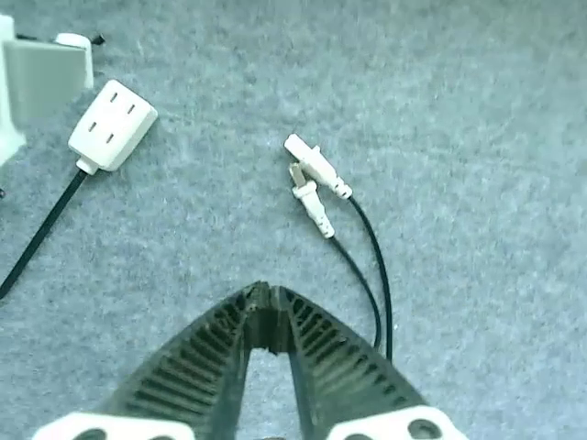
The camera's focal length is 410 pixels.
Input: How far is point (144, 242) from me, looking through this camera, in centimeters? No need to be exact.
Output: around 26cm
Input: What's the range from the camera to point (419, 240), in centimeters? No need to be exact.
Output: around 29cm
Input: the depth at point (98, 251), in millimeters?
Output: around 256mm
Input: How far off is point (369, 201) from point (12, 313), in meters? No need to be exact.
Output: around 0.23m
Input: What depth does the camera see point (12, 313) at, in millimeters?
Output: around 249mm
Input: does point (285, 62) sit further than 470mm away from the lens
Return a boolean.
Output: false
